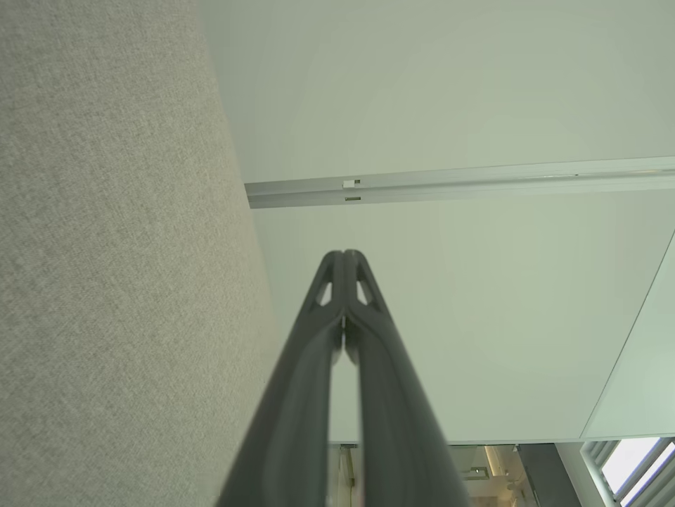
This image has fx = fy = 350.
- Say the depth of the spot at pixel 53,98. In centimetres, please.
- 14.7 centimetres
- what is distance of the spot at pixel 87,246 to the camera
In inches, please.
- 6.5 inches
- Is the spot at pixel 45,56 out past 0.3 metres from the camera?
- no
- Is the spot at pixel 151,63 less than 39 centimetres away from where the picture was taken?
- yes
